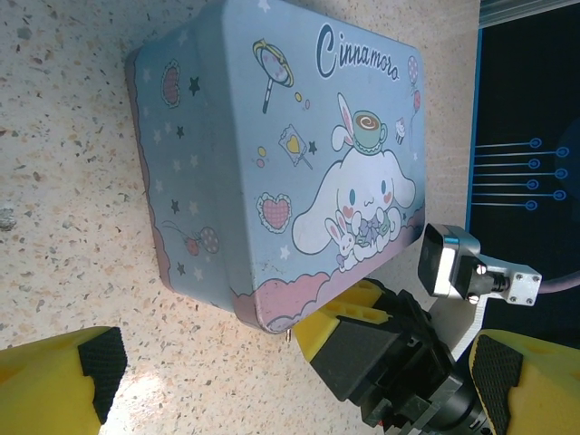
Q: is the camera less than 7.9 centimetres away from the point at (102, 312)
A: no
Q: Of the point at (139, 247) and the point at (260, 312), which sits deeper in the scene?
A: the point at (139, 247)
Q: Give an estimate of the distance between the point at (260, 312) and the tin at (272, 136).
A: about 6.8 centimetres
Q: Distance of the tin at (272, 136) from the lens?
A: about 13.8 centimetres
Q: Compute the norm of the vector from the point at (102, 312) to the point at (139, 247).
A: about 3.3 centimetres
